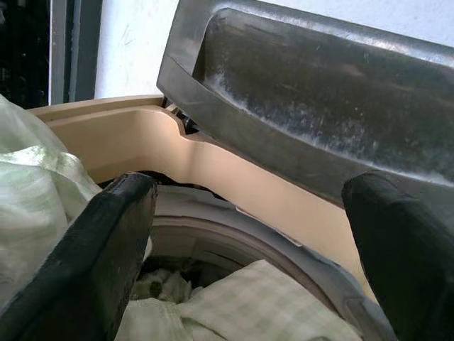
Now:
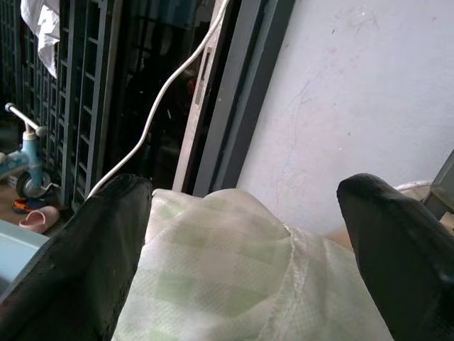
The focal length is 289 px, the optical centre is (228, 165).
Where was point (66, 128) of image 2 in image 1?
out of view
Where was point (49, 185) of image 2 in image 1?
out of view
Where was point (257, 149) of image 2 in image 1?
[96, 88]
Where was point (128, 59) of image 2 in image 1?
out of view
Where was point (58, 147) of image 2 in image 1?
out of view
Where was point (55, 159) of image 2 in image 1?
out of view
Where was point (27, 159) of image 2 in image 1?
out of view
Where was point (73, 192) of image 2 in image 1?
out of view
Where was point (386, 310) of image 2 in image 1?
on the gripper
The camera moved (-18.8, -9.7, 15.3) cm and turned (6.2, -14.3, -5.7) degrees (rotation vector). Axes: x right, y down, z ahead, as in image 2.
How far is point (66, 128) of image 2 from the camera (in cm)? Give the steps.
In image 1: out of view, so can't triangulate
Estimated depth: about 124.1 cm
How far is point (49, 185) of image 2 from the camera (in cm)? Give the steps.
In image 1: out of view, so can't triangulate
Estimated depth: about 140.0 cm
